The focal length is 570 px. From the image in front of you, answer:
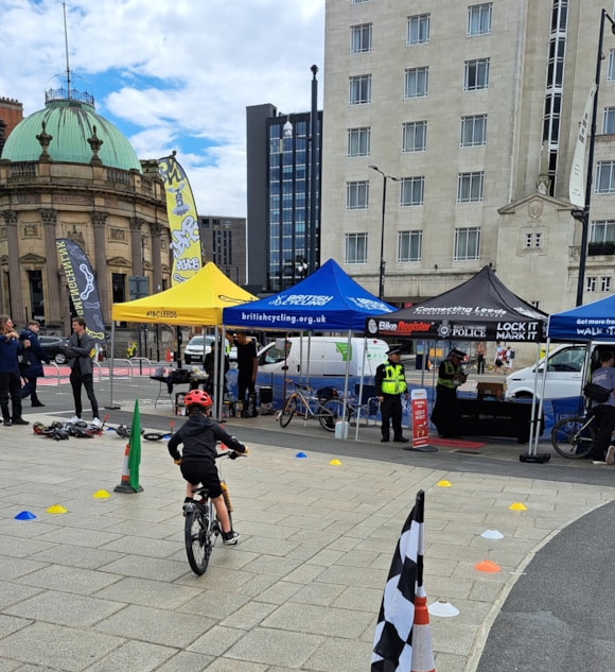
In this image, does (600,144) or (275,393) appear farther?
(600,144)

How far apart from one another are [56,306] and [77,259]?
37.2 meters

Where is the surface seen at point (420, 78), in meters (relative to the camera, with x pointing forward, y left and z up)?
(39.93, -7.67, 17.57)

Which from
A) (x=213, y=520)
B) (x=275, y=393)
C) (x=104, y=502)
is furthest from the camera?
(x=275, y=393)

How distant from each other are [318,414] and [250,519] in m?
6.58

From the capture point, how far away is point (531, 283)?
37.8 m

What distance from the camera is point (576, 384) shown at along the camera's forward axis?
13658mm

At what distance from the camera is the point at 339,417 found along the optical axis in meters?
13.3

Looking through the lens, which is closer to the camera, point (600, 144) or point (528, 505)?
point (528, 505)

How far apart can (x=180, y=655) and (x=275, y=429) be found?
913 cm

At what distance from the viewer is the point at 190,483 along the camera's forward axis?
197 inches

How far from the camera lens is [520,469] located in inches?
373

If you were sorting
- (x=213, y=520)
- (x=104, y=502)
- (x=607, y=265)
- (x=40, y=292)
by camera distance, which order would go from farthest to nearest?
(x=40, y=292) > (x=607, y=265) > (x=104, y=502) > (x=213, y=520)

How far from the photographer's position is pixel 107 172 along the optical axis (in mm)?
51999

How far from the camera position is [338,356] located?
55.0 feet

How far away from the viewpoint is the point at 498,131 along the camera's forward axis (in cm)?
3841

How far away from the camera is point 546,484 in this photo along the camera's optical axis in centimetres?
847

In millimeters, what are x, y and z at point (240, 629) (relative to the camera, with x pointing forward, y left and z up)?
(3935, 473, -2053)

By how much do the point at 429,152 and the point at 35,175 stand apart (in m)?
34.0

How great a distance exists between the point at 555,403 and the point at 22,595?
36.4ft

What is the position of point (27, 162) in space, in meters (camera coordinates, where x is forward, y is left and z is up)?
(50.17, 24.96, 15.36)

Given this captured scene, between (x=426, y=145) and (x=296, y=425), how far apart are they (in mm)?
31552

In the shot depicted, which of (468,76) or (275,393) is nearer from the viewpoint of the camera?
(275,393)
